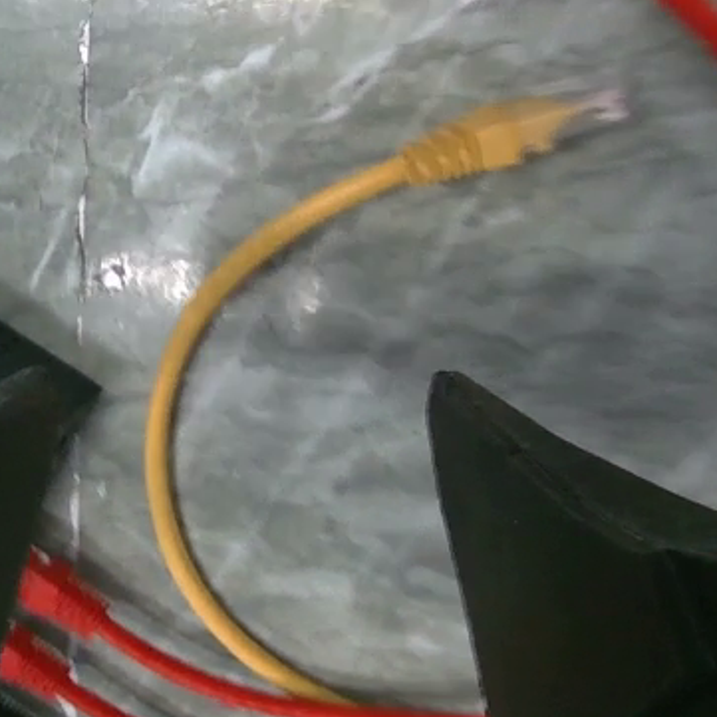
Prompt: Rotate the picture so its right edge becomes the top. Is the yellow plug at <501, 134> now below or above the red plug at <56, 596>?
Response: Above.

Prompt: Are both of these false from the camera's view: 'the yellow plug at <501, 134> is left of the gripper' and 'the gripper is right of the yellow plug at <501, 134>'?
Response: Yes.

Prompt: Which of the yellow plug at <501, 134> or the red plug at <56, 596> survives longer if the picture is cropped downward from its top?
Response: The red plug.

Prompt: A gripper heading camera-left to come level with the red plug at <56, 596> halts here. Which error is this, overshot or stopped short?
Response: Stopped short.

